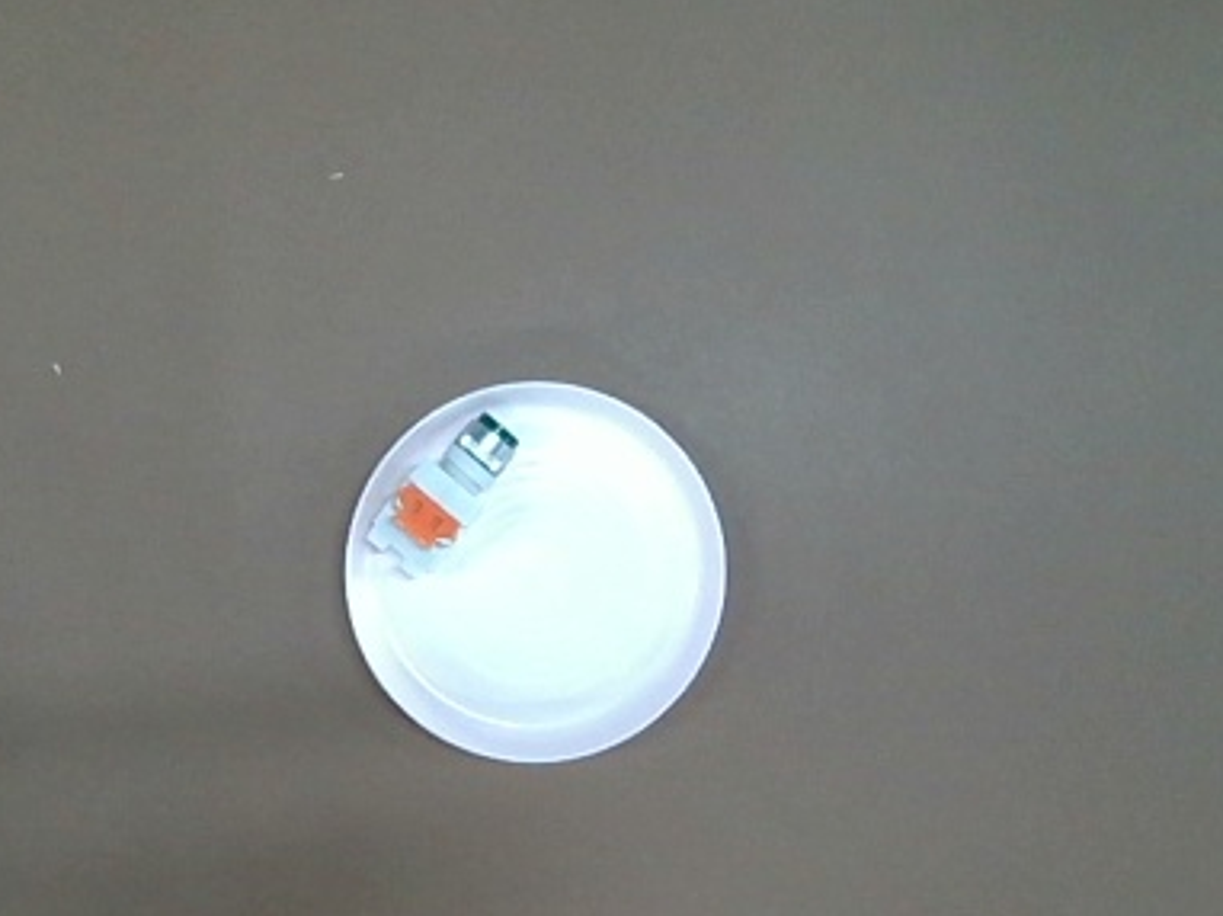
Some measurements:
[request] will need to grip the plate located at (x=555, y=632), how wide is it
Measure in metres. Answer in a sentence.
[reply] Measured across, the plate located at (x=555, y=632) comes to 0.185 m.
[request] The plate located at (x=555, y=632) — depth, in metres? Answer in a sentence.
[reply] From the lens, the plate located at (x=555, y=632) is about 0.618 m away.
